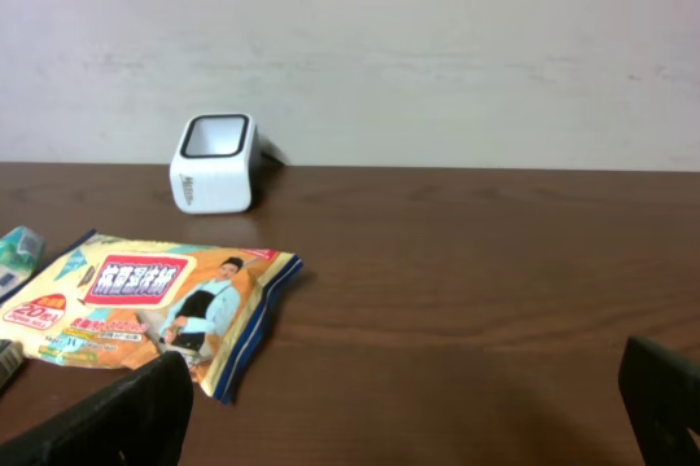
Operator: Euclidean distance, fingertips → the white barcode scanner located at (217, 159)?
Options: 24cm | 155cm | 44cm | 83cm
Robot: 44cm
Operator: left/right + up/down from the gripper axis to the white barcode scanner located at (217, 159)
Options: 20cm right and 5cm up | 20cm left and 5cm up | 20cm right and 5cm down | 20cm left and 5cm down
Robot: 20cm left and 5cm down
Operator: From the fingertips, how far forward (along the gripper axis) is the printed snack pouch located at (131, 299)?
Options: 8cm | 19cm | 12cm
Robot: 19cm
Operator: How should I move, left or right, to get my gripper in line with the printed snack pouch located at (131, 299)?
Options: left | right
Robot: left
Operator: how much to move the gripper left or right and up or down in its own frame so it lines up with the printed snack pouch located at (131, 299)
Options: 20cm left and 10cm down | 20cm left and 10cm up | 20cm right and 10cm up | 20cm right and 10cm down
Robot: 20cm left and 10cm down
